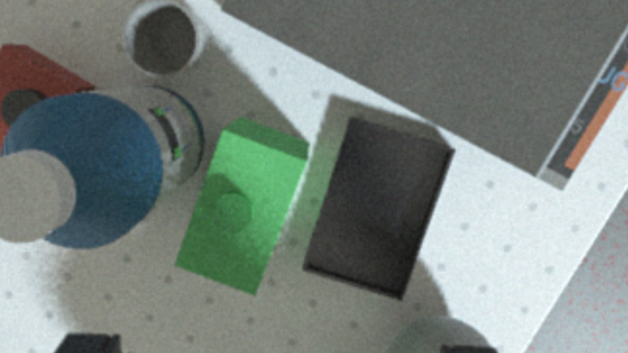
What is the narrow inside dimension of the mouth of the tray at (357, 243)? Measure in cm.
5.7
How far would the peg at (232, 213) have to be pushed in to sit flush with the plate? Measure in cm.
0.7
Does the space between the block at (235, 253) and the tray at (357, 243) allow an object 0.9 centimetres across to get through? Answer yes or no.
yes
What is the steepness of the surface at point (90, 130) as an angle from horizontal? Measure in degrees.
60
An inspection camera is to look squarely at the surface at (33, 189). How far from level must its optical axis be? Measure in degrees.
90
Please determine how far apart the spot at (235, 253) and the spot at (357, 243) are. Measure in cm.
9.5
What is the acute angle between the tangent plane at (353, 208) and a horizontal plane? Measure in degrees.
0
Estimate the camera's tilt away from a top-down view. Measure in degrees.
10
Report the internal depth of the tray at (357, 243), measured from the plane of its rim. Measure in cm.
0.8
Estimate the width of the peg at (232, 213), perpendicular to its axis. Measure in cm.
1.9
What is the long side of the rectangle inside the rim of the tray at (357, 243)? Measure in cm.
9.0
